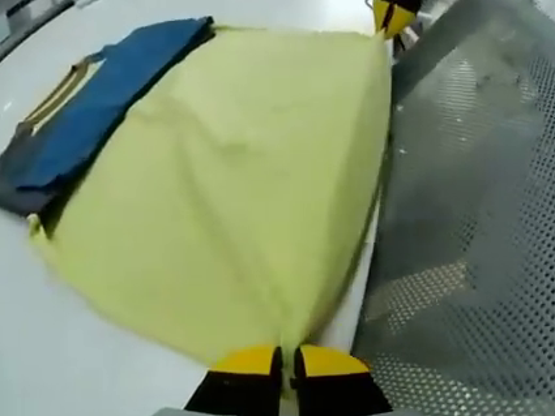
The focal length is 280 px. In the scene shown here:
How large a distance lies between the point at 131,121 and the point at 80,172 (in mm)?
64

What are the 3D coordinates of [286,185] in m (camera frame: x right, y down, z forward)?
(0.006, -0.014, 0.179)

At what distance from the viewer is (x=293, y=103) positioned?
0.731 ft

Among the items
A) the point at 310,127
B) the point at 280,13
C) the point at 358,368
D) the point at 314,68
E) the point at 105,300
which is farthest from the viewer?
the point at 280,13

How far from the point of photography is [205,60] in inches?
10.64

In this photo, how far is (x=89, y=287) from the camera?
144 mm

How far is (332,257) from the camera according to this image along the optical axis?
0.492ft

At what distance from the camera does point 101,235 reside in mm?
161

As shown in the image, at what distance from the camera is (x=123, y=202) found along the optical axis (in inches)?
6.85

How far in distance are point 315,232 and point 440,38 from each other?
0.270 m

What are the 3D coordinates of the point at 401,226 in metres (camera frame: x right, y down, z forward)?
(0.080, 0.011, 0.168)

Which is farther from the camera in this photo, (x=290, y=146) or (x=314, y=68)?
(x=314, y=68)

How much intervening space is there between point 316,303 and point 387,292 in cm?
4.5

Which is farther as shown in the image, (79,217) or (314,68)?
(314,68)

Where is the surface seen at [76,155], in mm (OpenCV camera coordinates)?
(-181, -49, 198)

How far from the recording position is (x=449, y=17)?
207 millimetres

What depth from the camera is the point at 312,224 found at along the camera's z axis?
0.161 m

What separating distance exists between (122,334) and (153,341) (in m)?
0.023

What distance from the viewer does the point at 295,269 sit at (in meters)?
0.148

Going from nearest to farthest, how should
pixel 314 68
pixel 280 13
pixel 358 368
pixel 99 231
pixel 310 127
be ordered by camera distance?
pixel 358 368 < pixel 99 231 < pixel 310 127 < pixel 314 68 < pixel 280 13

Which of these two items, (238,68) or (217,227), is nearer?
(217,227)

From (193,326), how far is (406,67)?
1.123ft

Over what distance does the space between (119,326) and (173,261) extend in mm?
54
